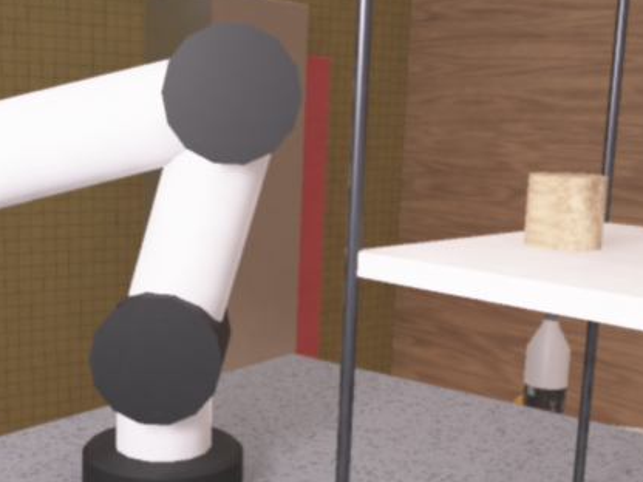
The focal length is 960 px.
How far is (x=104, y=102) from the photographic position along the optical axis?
27.32 inches

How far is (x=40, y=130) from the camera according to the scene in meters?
0.685

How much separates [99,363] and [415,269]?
30.1 centimetres

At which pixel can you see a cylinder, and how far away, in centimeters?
(566, 212), 58.1 centimeters

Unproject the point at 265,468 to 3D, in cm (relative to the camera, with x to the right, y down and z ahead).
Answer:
(-4.9, 19.9, 83.3)

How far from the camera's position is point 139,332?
711 millimetres

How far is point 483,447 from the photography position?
36.18 inches

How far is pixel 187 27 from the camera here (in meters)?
2.885

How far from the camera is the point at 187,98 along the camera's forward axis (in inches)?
27.17

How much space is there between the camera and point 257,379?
111.5 cm

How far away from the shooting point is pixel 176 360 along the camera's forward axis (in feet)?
2.346

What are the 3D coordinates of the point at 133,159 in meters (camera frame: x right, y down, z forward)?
(-0.139, -0.060, 0.710)
